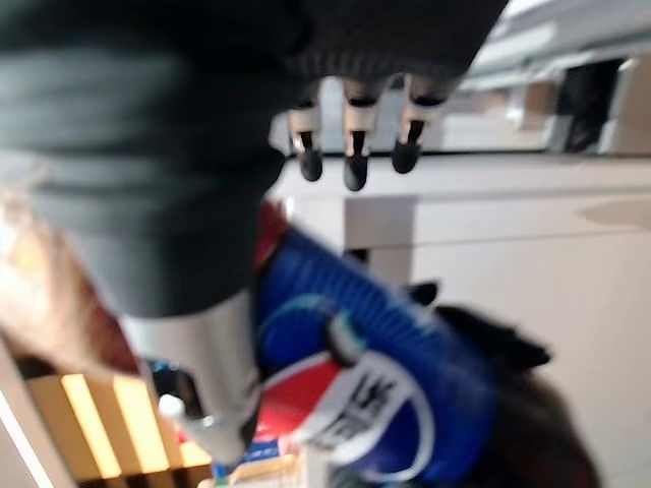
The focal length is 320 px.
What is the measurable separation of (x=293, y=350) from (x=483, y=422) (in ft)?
0.274

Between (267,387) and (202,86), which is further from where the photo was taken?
(267,387)

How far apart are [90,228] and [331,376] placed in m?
0.085

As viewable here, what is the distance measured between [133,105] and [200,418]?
3.12 inches

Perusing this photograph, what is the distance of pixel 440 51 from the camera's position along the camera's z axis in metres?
0.068

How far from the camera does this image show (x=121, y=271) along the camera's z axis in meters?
0.060

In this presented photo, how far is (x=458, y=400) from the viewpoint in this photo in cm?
12.3

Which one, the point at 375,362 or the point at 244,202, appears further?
the point at 375,362

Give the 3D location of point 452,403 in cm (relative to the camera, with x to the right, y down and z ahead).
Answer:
(5.4, 5.4, 12.2)

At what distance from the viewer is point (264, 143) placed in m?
0.065

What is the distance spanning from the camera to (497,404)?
13.6 centimetres

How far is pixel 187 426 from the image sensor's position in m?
0.091

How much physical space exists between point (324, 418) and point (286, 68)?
10.8cm

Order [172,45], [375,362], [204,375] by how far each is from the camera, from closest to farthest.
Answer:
[172,45] < [204,375] < [375,362]

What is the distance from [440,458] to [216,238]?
0.120m

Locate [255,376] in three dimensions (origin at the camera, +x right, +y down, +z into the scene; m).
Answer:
(-0.016, 0.035, 0.095)

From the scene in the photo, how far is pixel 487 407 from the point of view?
131 millimetres

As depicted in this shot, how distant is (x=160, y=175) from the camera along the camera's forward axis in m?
0.053

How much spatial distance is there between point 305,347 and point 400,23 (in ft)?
0.294

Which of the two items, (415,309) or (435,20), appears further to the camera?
(415,309)

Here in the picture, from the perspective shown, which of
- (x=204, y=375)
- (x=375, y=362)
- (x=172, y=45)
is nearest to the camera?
(x=172, y=45)

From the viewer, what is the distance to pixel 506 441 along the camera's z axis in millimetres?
132

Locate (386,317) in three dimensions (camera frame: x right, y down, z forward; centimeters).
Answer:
(2.8, 2.2, 11.9)
